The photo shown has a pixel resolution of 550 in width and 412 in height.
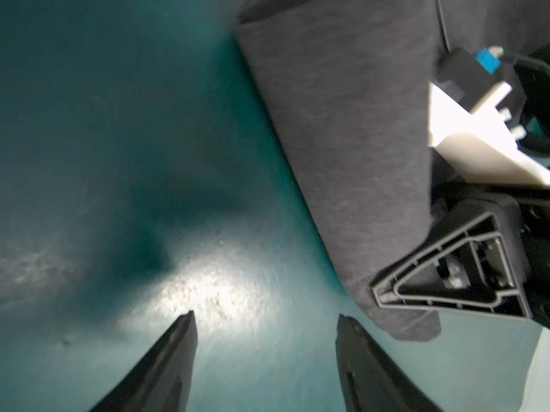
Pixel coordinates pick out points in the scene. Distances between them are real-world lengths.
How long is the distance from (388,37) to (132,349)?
155 mm

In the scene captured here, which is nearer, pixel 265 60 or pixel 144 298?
pixel 265 60

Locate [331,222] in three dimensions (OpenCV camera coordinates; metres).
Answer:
(0.031, 0.008, 0.129)

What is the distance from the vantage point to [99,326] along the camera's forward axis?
0.100 meters

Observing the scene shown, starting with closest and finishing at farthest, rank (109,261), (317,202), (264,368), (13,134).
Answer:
1. (13,134)
2. (109,261)
3. (317,202)
4. (264,368)

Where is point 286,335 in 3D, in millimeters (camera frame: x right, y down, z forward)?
(8, 80, 154)

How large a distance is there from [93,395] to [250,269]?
3.44 inches

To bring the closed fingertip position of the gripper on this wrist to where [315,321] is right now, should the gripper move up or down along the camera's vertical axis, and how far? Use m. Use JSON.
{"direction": "down", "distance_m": 0.027}

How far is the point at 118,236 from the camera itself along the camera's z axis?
0.097 metres

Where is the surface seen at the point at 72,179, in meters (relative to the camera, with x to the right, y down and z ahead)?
(-0.078, -0.010, 0.087)

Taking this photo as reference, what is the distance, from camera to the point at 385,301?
152mm

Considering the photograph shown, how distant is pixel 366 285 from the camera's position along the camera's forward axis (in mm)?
152

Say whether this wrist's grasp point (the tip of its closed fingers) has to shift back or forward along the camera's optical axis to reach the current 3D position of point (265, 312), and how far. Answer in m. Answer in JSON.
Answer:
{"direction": "forward", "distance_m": 0.046}

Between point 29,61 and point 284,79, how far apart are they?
0.292 feet

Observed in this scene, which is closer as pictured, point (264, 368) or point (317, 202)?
point (317, 202)

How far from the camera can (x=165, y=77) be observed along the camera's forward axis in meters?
0.097

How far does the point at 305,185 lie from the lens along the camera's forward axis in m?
0.121

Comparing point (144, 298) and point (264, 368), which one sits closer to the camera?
point (144, 298)

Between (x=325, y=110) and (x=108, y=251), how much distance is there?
105 millimetres

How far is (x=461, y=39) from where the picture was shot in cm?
17.1

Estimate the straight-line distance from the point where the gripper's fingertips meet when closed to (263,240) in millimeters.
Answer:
48

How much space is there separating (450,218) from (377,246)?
4.9cm

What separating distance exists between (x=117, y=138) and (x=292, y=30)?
0.254ft

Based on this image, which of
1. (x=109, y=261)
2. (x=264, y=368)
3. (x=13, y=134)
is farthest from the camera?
(x=264, y=368)

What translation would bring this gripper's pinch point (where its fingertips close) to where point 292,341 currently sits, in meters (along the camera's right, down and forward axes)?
(0.014, 0.036, 0.061)

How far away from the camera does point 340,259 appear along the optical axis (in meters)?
0.144

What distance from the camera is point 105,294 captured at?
0.324 ft
